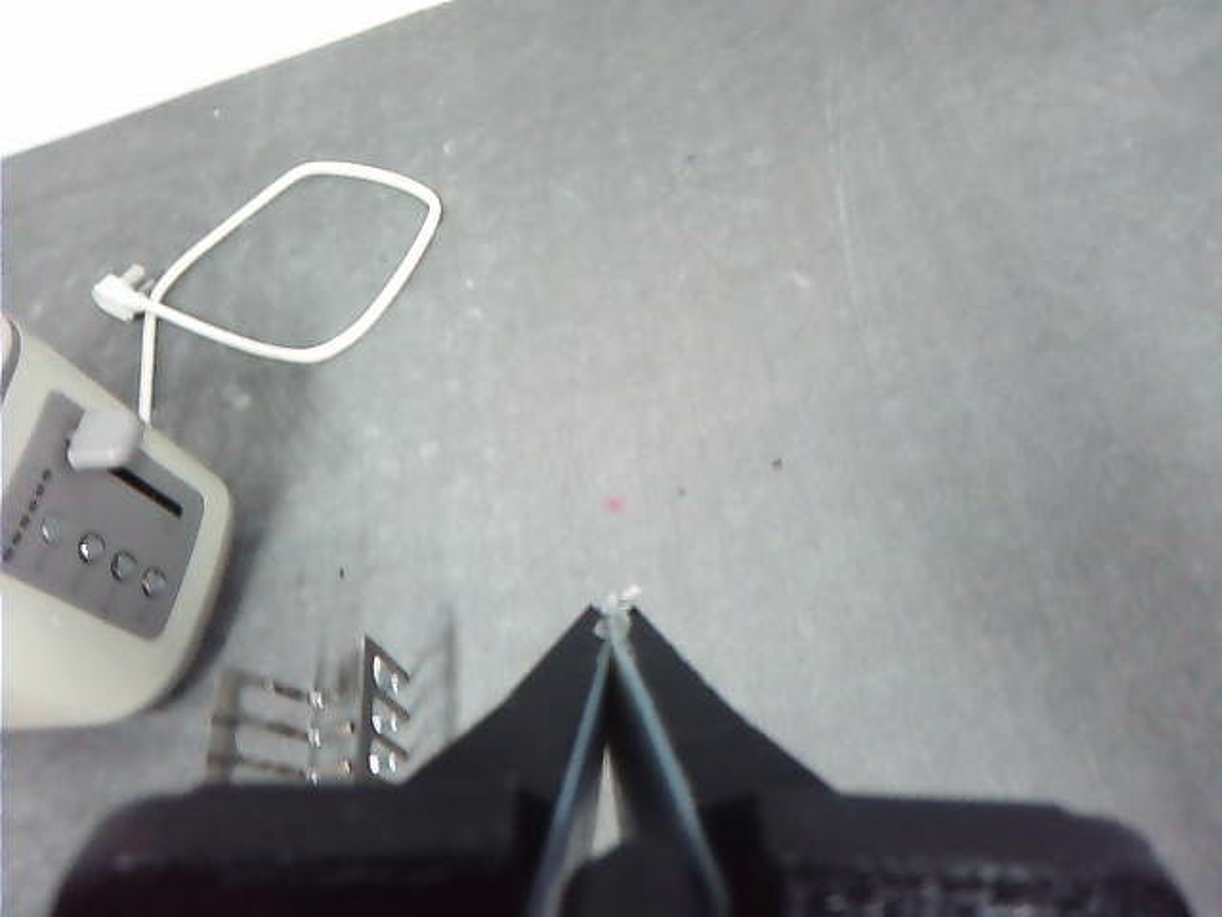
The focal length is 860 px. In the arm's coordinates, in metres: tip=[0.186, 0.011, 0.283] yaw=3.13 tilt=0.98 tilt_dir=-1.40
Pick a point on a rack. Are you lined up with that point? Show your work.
Rack: pixel (333, 719)
Where the gripper would land if lowered vertically: (787, 876)
Offset right in the picture ≈ -0.220 m
Offset up in the picture ≈ 0.075 m
Picture right, in the arm's axes = (cos(yaw), sin(yaw)) = (cos(3.13), sin(3.13)) = (-1.000, 0.012)
Picture up, in the arm's axes = (-sin(yaw), cos(yaw)) = (-0.012, -1.000)
Move = offset right × picture right + offset up × picture up = -0.220 × (-1.000, 0.012) + 0.075 × (-0.012, -1.000) = (0.219, -0.078) m
Target = tip + move = (0.186, 0.011) + (0.219, -0.078) = (0.405, -0.067) m
Distance to move = √(0.219² + (-0.078)²) = 0.232 m
Lined up (within 0.02 m)? 0.232 ≥ 0.02, so no
